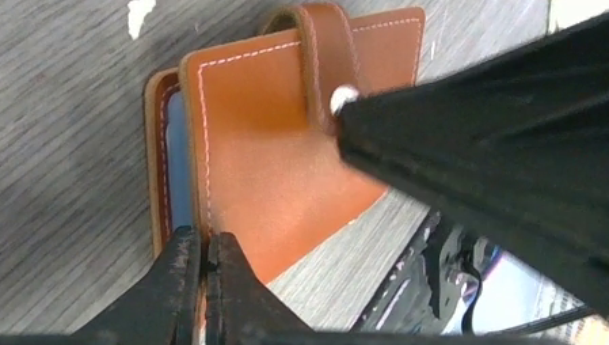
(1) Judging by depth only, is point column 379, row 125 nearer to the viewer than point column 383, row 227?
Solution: Yes.
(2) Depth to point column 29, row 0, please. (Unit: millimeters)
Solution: 104 mm.
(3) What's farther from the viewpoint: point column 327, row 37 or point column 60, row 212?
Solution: Point column 327, row 37.
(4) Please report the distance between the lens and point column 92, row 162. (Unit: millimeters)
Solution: 127 mm.
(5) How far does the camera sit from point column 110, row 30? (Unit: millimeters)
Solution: 122 mm.
